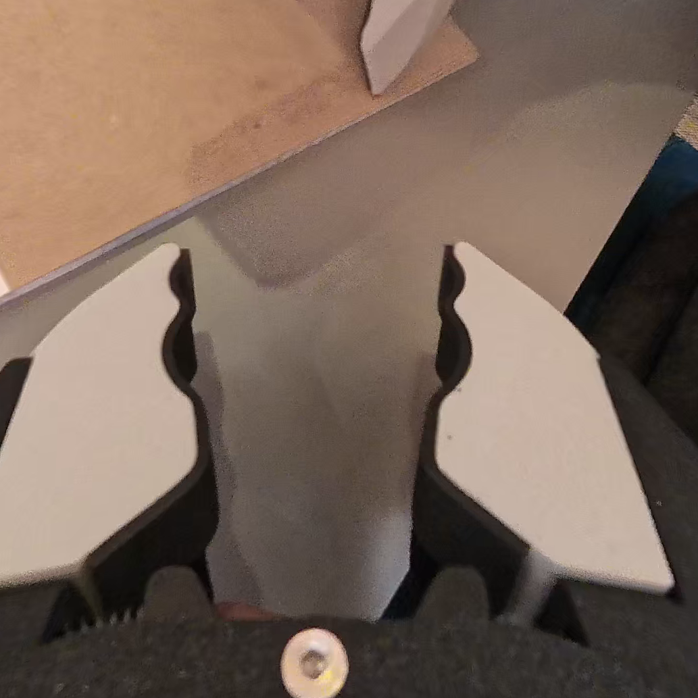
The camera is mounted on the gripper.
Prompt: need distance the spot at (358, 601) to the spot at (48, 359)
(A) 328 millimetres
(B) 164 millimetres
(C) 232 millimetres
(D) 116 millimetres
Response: D

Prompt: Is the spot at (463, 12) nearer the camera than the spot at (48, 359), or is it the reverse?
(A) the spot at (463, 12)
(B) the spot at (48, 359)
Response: B

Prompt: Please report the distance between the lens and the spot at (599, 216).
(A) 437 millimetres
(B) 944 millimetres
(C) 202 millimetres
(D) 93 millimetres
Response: C

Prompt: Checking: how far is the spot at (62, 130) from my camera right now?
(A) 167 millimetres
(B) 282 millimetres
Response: A

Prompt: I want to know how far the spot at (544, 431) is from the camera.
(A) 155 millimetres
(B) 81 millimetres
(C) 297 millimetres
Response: B

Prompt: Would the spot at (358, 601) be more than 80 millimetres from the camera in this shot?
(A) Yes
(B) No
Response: A

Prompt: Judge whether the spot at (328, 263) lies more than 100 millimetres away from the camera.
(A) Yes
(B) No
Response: A

